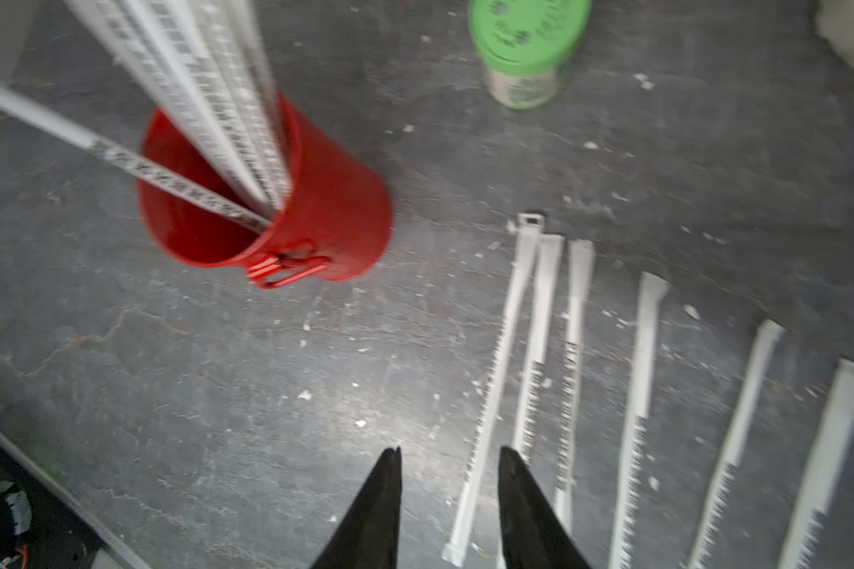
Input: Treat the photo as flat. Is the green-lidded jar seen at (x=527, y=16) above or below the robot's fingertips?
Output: above
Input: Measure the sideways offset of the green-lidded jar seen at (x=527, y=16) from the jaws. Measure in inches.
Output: 1.7 in to the right
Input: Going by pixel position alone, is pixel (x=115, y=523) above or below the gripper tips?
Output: below
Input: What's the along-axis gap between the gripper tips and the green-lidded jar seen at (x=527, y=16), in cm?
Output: 17.5 cm
